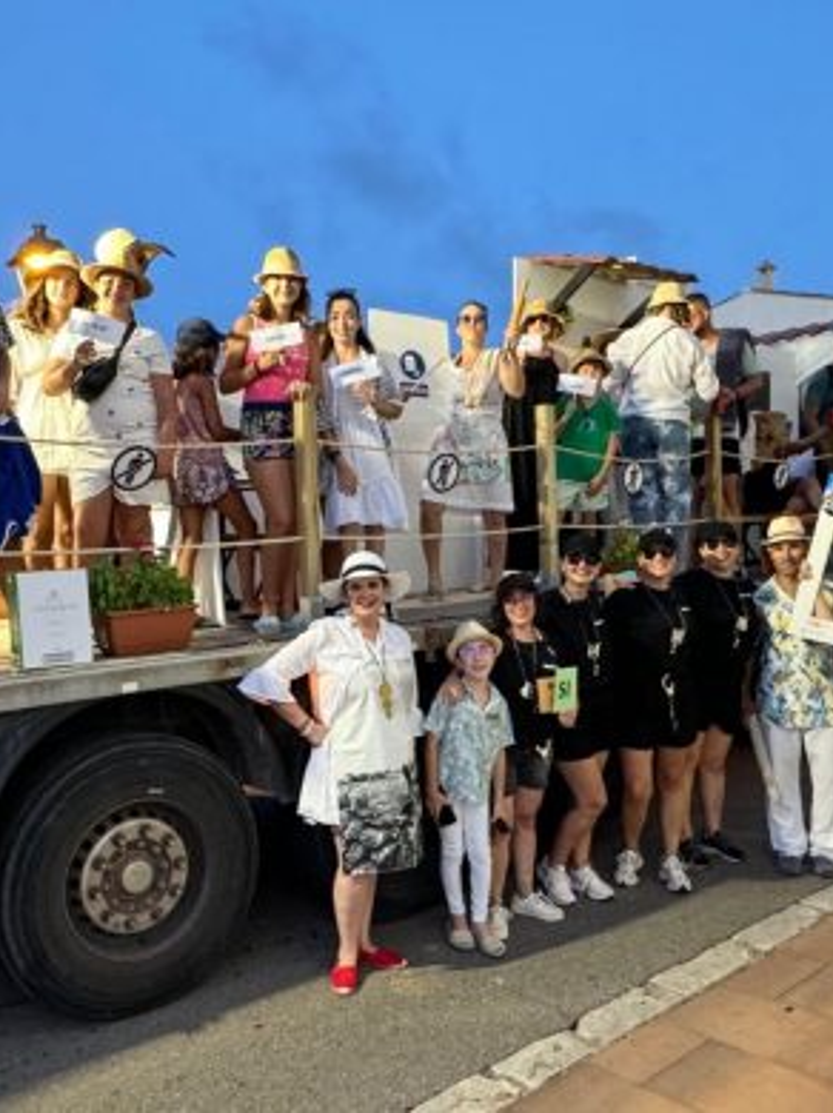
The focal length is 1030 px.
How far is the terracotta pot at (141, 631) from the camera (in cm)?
365.6
